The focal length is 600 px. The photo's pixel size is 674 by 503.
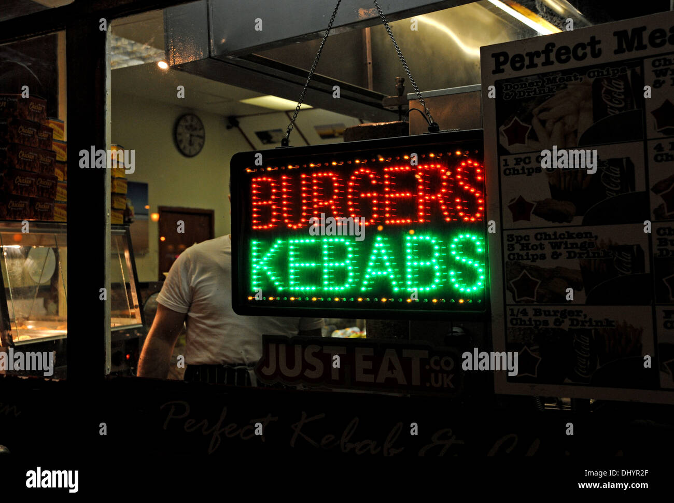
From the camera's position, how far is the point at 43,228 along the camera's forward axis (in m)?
3.47

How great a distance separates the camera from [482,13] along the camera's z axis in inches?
93.3

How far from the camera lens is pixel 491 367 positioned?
1546 millimetres

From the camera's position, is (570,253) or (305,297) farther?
(305,297)

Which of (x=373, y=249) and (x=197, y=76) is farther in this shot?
(x=197, y=76)

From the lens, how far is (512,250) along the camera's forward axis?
1.50m

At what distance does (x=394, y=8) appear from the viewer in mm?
2102

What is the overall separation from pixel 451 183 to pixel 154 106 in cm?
361

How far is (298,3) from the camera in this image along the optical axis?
2389mm

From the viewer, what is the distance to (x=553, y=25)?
1993mm

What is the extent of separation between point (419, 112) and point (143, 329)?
2.64 m

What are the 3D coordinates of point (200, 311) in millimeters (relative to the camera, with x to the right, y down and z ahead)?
(-573, 252, 2531)

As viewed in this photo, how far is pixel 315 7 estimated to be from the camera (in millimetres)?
2365

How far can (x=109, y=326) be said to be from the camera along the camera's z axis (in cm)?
221

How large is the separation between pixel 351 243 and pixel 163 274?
212 inches

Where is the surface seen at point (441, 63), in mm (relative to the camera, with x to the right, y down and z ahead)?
(537, -965, 3086)

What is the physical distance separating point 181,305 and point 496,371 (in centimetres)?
151

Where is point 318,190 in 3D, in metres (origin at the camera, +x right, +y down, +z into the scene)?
(-0.05, -0.17, 1.71)

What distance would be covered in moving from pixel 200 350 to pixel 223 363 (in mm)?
167

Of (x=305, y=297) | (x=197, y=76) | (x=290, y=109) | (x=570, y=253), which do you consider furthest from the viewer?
(x=290, y=109)

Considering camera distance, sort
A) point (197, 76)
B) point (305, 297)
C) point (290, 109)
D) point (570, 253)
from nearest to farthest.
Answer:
point (570, 253) → point (305, 297) → point (197, 76) → point (290, 109)

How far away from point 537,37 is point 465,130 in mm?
282

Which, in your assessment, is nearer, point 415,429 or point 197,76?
point 415,429
